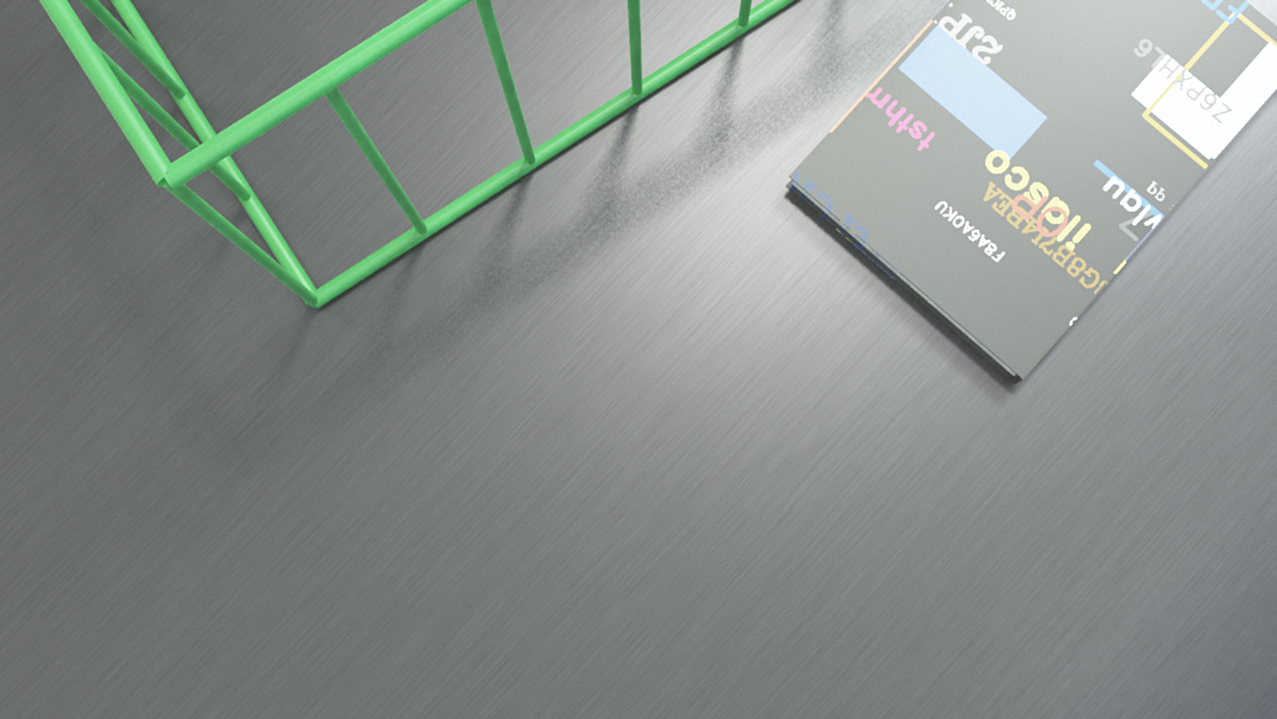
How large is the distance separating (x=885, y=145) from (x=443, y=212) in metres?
0.176

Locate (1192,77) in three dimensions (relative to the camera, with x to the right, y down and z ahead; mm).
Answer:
(218, -111, 619)

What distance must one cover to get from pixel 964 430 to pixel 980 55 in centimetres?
14.8

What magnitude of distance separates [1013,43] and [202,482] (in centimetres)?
36.4

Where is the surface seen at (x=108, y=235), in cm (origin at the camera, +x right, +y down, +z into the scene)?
(-21.3, -5.0, 63.1)

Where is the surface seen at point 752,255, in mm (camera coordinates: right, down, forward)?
(45, -42, 626)

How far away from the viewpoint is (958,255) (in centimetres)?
61.0

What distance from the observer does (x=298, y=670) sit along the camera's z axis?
60.5cm

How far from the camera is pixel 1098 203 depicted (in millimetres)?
612

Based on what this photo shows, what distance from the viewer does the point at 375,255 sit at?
62.1 centimetres

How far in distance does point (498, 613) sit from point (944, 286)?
21.4 centimetres

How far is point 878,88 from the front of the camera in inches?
24.41

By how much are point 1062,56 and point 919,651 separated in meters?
0.240

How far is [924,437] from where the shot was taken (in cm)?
61.5

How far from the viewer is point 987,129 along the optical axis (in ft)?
2.025

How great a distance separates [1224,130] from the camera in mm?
616

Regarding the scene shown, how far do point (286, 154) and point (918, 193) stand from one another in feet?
0.830

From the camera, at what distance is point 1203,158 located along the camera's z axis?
0.614 m
